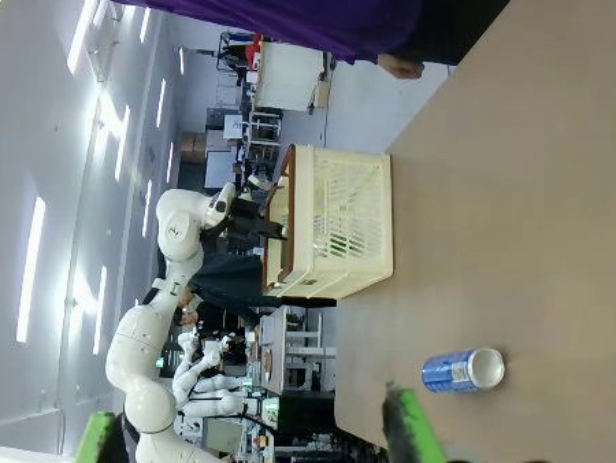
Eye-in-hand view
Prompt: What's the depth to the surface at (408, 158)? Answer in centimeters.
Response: 90.5 cm

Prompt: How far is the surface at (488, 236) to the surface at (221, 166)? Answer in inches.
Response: 181.3 in

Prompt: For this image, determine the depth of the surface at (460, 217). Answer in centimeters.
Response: 69.4 cm

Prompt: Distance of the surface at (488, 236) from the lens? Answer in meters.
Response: 0.616 m

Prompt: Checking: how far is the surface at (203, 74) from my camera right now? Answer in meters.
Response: 5.233 m

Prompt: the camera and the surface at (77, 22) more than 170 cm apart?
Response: yes

